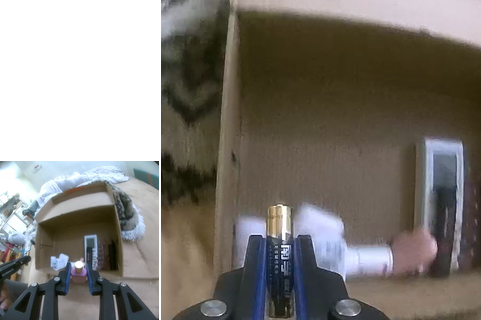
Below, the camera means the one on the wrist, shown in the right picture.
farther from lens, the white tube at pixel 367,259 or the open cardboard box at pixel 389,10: white tube
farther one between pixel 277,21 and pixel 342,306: pixel 277,21
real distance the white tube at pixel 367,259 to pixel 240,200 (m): 0.12
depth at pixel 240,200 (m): 0.26
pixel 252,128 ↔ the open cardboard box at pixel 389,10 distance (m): 0.15
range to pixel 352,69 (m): 0.26
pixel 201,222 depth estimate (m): 0.26
